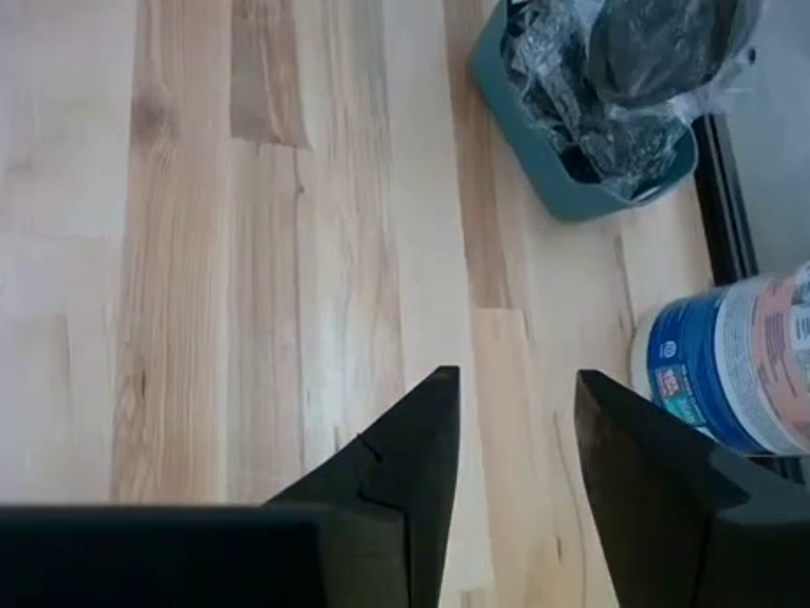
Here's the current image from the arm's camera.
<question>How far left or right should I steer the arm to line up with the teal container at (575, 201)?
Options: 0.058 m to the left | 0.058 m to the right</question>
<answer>0.058 m to the right</answer>
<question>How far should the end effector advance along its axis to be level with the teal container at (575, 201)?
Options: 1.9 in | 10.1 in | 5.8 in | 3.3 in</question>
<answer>10.1 in</answer>
